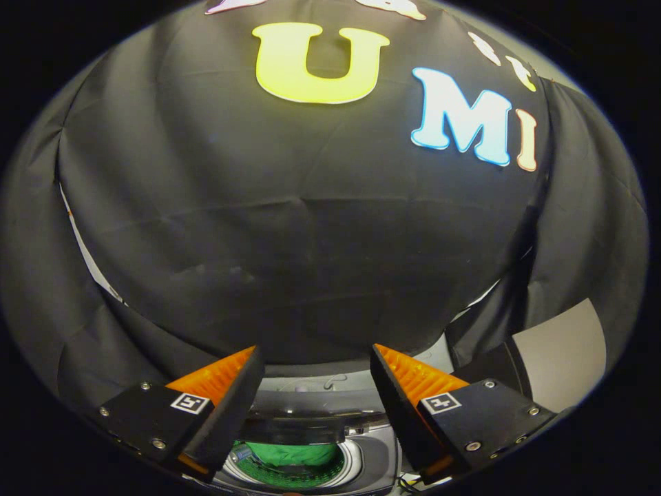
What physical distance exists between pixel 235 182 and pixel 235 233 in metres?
0.146

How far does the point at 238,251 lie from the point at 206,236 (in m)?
0.098

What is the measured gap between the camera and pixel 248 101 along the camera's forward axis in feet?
1.201

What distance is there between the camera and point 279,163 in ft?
1.567

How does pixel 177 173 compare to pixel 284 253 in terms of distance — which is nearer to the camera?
pixel 177 173

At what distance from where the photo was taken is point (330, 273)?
677mm

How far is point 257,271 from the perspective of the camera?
23.59 inches

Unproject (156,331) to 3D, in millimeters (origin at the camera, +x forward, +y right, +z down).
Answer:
(466, -506, 274)

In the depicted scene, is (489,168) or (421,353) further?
(421,353)

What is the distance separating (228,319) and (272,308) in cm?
15.0

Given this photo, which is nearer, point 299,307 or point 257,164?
point 257,164

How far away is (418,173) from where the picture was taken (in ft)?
1.843

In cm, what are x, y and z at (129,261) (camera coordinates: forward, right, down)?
(40.1, -50.8, 3.1)

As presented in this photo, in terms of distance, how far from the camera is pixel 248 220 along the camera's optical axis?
52.4 centimetres

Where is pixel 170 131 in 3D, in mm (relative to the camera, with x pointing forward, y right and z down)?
(327, -340, -296)

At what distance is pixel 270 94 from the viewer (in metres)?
0.374

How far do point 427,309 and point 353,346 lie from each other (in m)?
0.380

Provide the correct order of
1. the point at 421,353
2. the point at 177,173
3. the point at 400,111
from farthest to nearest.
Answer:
1. the point at 421,353
2. the point at 400,111
3. the point at 177,173

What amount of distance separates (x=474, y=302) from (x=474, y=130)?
39.19 inches

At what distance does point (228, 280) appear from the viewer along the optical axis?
57.6 cm

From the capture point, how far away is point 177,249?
47.0 cm

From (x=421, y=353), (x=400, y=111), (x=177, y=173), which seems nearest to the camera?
(x=177, y=173)

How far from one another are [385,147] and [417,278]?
1.716 ft
